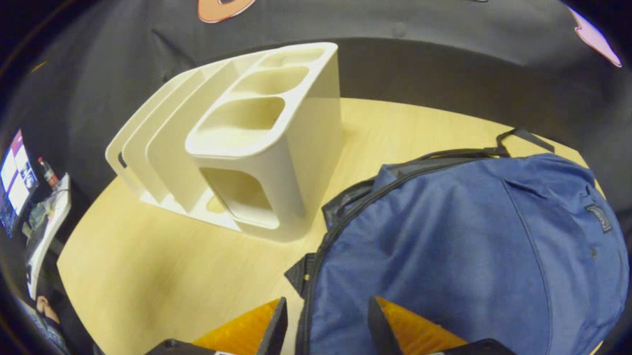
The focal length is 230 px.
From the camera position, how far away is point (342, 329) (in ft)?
0.509

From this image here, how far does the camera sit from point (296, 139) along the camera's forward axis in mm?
202

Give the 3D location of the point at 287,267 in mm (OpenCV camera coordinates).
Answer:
(-33, 115, 247)

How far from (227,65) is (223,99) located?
0.203m

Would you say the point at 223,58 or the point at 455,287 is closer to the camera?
the point at 455,287

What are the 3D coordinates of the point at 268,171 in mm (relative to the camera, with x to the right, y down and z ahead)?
(-39, -7, 194)

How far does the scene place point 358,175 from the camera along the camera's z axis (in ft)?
1.156

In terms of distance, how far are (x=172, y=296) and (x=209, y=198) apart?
0.186 metres

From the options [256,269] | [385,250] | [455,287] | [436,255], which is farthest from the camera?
[256,269]

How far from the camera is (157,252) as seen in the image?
0.987 feet

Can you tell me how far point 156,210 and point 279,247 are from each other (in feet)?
0.962

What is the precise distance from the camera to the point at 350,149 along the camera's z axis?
0.413 m

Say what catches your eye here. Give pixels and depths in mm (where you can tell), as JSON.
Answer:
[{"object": "white bookshelf", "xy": [250, 141]}, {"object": "table", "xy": [157, 284], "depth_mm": 256}, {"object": "blue schoolbag", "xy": [471, 255]}]

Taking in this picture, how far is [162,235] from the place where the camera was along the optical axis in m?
0.327

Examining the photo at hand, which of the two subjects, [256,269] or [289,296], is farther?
[256,269]

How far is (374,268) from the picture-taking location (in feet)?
0.644

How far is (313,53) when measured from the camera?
1.042 ft

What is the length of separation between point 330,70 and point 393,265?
27.0 cm
